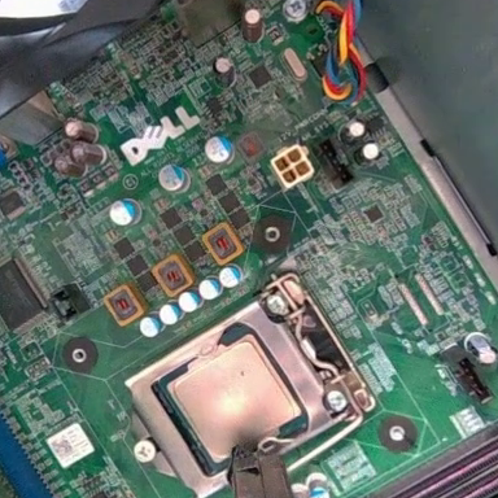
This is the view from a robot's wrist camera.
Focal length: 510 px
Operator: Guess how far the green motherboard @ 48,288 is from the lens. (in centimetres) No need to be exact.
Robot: 17cm
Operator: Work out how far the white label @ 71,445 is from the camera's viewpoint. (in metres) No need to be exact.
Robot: 0.17m
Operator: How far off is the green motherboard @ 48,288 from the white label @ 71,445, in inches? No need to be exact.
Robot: 2in
